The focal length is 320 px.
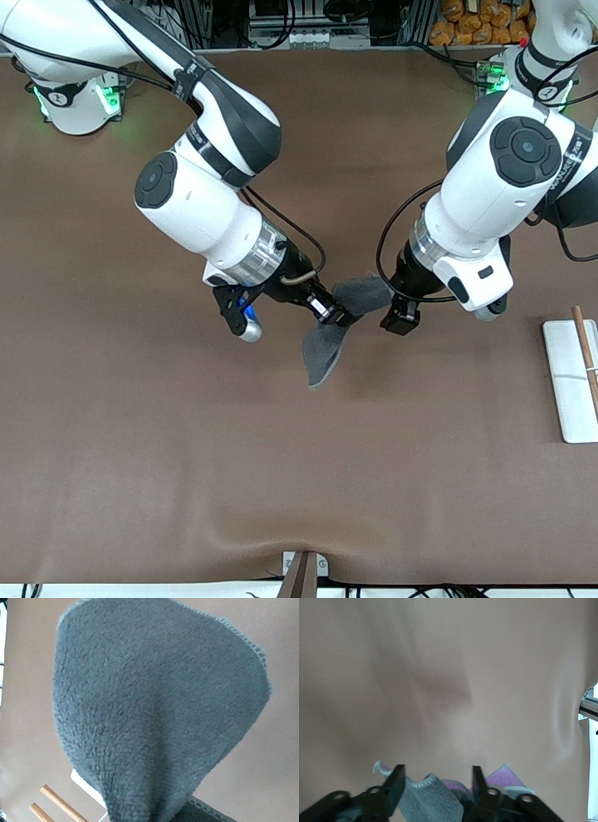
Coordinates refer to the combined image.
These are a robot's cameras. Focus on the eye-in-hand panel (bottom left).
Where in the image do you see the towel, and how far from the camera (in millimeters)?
(156, 723), 124 millimeters

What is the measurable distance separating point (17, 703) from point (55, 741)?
0.121 m

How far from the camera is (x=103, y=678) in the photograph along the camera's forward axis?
0.122 m

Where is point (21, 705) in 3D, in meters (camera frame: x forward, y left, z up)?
(0.708, 0.282, 0.011)

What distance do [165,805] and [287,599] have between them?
26.8 centimetres

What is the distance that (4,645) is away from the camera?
25.40 inches

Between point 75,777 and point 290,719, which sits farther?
point 75,777

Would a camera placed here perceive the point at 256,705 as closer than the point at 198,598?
Yes

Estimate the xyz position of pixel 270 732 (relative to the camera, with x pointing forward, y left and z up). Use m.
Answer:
(0.386, -0.150, -0.027)

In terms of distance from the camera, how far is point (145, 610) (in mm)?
139

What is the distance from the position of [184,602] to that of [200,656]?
0.259 metres

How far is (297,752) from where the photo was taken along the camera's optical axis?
0.378 metres

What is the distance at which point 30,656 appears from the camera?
600 mm

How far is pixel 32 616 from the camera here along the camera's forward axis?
21.31 inches

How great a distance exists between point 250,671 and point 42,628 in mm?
473

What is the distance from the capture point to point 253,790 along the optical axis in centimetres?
44.5

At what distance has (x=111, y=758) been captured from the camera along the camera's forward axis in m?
0.117
